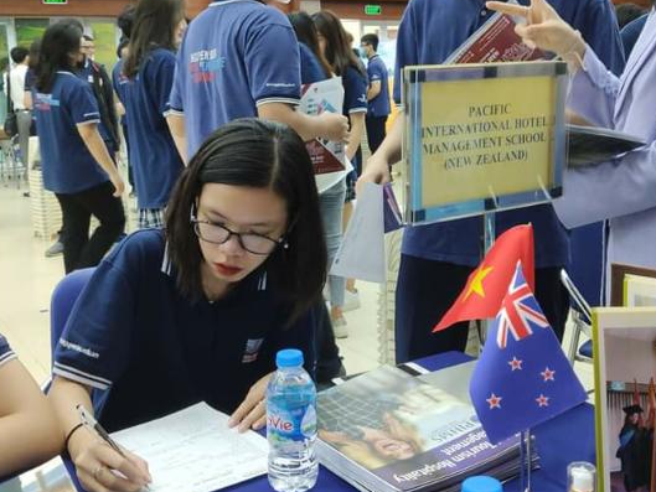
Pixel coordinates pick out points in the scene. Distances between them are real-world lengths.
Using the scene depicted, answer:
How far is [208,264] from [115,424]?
1.02 feet

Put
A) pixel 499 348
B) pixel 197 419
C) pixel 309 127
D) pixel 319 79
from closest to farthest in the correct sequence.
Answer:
pixel 499 348, pixel 197 419, pixel 309 127, pixel 319 79

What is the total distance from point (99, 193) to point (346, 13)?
7.20 meters

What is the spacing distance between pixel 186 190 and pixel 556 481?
0.66 m

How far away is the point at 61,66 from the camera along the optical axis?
11.3 feet

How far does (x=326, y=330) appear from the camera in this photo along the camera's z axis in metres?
1.50

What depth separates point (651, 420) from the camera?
78cm

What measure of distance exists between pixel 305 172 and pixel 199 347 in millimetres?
341

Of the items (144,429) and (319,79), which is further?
(319,79)

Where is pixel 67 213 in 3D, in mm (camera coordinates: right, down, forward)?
(-1206, -151, 3587)

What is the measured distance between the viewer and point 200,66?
2.11m

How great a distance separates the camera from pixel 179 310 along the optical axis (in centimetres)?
124

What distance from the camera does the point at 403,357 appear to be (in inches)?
63.3

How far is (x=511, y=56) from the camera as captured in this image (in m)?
1.26

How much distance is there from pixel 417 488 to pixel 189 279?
0.52 metres

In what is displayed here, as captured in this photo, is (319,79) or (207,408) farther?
(319,79)

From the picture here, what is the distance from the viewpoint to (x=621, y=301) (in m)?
0.95

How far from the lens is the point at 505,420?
75cm

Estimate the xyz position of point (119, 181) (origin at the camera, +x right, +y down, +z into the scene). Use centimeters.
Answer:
(-97, -30, 358)

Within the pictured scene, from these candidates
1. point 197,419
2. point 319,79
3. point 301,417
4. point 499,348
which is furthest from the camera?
point 319,79

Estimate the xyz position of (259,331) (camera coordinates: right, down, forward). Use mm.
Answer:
(-113, 141, 1293)

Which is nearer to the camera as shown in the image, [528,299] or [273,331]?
[528,299]

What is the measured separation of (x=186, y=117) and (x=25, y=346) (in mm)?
1549
